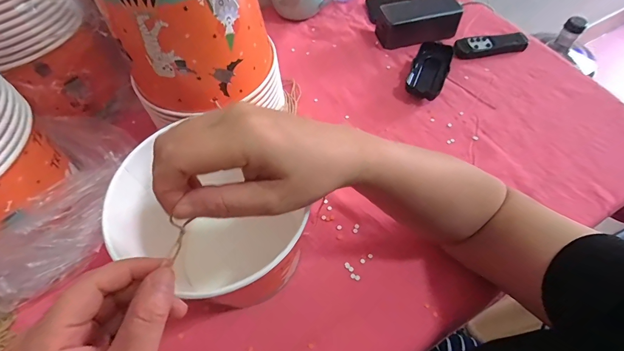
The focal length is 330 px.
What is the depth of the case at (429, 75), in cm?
50.3
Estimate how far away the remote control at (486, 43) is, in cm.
54.6
